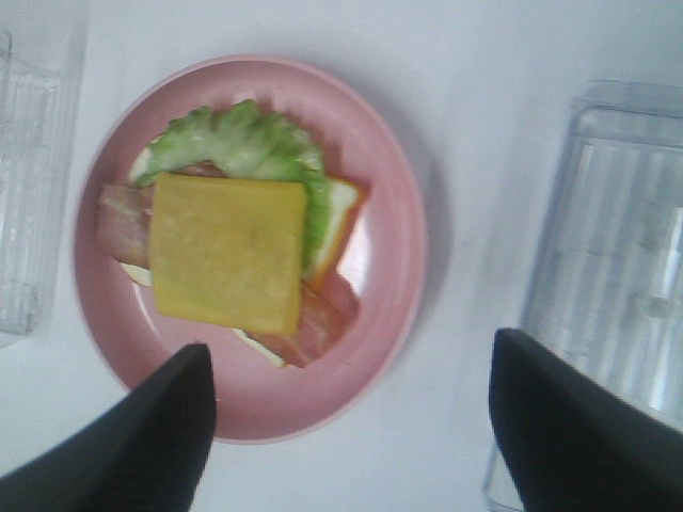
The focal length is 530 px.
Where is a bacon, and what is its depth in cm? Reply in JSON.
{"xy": [321, 322], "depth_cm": 27.6}
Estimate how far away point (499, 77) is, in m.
0.278
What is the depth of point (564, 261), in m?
0.276
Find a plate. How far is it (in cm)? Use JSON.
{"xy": [269, 402], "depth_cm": 30.6}
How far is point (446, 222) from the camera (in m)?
0.289
